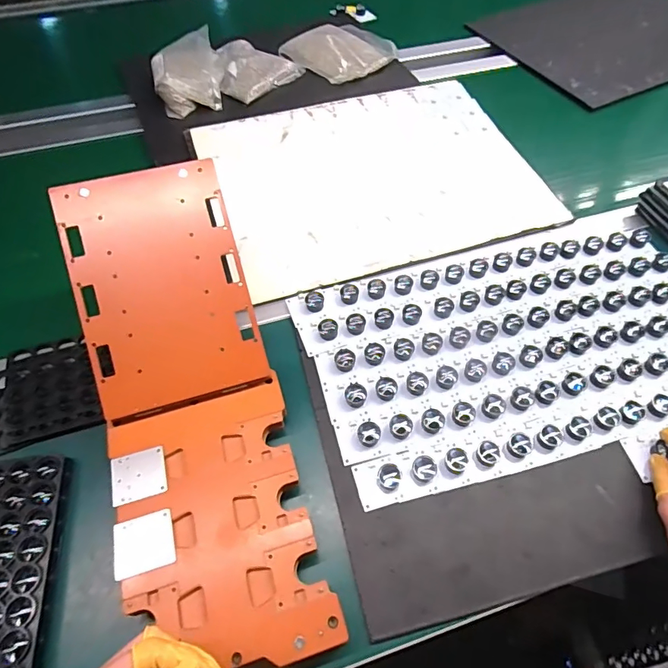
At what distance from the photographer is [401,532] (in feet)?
1.356

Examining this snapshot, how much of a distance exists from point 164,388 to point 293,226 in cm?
29.0

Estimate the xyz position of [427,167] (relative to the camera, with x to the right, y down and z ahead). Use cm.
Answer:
(14.5, -25.8, 69.7)

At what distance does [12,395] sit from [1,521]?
0.137 meters

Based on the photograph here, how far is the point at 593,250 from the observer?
23.13 inches

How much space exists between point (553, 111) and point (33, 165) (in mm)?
976

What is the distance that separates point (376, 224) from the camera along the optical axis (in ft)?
2.030

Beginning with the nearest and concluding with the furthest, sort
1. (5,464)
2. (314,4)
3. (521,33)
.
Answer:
(5,464) → (521,33) → (314,4)

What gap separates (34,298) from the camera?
1.050 metres

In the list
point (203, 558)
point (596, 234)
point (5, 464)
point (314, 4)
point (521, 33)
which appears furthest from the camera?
point (314, 4)

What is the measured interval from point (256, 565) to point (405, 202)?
0.494 m

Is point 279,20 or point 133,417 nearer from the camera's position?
point 133,417

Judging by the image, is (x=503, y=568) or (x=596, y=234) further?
(x=596, y=234)

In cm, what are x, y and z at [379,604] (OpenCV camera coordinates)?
(3.9, 23.2, 38.5)

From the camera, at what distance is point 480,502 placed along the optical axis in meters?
0.429

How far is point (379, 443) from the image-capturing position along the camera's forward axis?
455 millimetres

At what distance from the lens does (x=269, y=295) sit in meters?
0.561

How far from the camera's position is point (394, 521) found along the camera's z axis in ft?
1.371

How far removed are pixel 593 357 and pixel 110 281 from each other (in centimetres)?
52.0

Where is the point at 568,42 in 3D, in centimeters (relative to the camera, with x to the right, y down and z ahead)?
(46.0, -57.4, 88.4)

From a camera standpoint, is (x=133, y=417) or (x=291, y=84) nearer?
(x=133, y=417)

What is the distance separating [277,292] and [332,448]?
0.694 ft

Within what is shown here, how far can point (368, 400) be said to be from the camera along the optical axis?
0.478 meters
